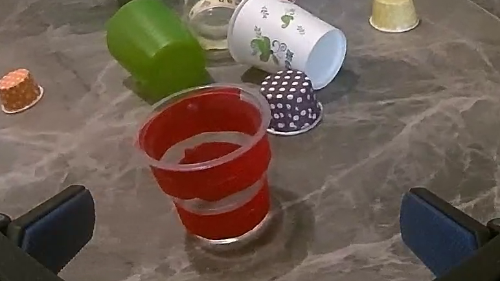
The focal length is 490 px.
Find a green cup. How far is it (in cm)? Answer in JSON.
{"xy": [157, 46], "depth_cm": 38.7}
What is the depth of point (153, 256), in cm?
27.2
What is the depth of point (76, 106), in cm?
43.5
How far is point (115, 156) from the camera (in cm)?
36.1
